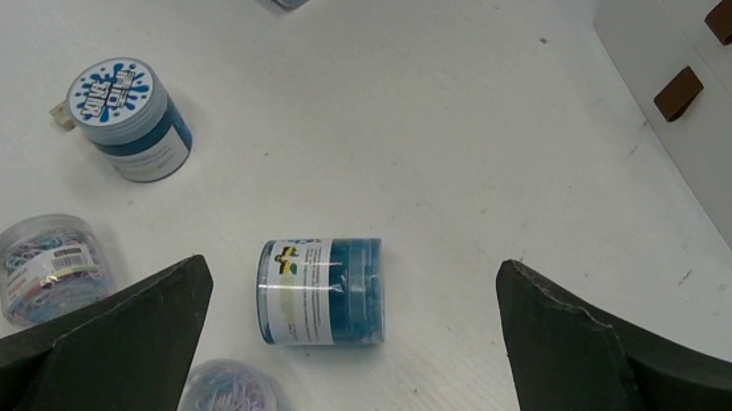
Operator: Which direction, left or right, aligns the end effector with the blue jar at <318, 285>? Tell me briefly.
Robot: Left, I think.
Operator: Which way should the end effector shift to line up with the splash-print lid, left or right? Tell me briefly.
Robot: left
Operator: Approach-axis distance from fingertips to the blue jar at <318, 285>, please. Use cm. Tell me briefly.
Robot: Estimated 7.0 cm.
Operator: how far is the splash-print lid in front of gripper along the direction its pointing
Use cm. Tell me briefly.
Robot: About 20.2 cm.
